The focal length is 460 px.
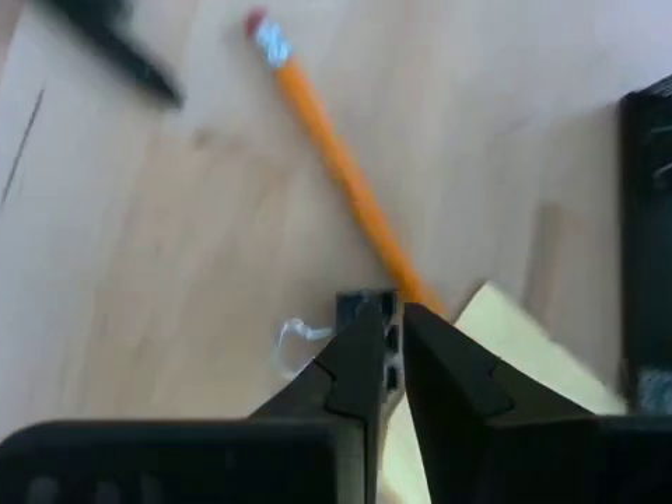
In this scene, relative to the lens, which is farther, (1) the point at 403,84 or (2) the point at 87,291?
(1) the point at 403,84

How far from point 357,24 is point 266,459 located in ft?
0.507

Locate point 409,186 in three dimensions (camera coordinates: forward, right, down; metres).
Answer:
(0.155, 0.025, -0.022)

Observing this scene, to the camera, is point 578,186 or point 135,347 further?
point 578,186

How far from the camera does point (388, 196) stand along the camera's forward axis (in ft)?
0.503

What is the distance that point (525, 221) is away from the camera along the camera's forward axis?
162 mm

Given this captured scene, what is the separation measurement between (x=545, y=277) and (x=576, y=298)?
1.5 centimetres

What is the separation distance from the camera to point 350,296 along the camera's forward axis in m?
0.147

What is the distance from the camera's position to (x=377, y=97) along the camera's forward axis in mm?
156

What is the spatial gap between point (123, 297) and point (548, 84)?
16.6 cm

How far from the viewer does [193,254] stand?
5.53 inches

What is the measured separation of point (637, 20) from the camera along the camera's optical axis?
0.180 meters

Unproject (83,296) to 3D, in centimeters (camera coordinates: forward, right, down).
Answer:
(13.4, -7.2, 1.3)

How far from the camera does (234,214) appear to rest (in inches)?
5.66

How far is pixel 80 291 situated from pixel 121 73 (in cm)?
6.6

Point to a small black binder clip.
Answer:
[363, 307]

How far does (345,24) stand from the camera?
0.156 m
